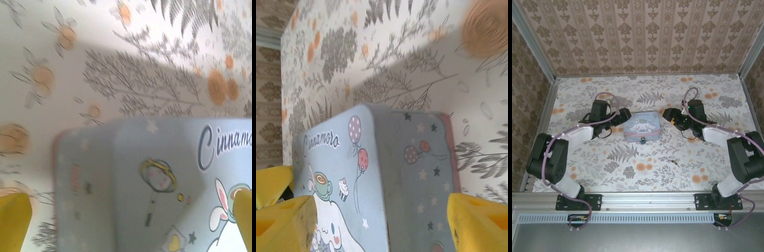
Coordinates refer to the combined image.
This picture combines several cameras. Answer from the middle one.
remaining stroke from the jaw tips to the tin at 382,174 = 17mm
